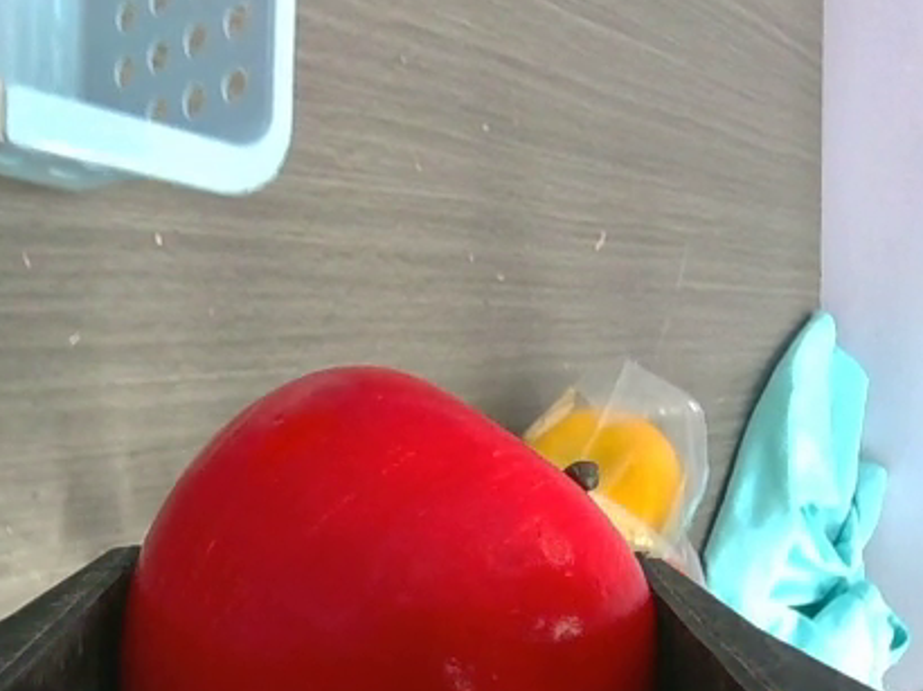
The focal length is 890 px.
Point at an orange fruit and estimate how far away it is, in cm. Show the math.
Location: (640, 467)
Opposite edges: (561, 417), (681, 497)
Size in pixels = sqrt((681 - 561)**2 + (497 - 417)**2) = 144 px
Real size ~ 5.8 cm
Distance from the camera = focal length * real size / size in pixels = 890 * 5.8 / 144 = 35.8 cm
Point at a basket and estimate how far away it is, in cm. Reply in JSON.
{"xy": [59, 57], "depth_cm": 24.4}
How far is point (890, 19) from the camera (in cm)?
68.0
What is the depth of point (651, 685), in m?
0.116
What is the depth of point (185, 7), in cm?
21.6
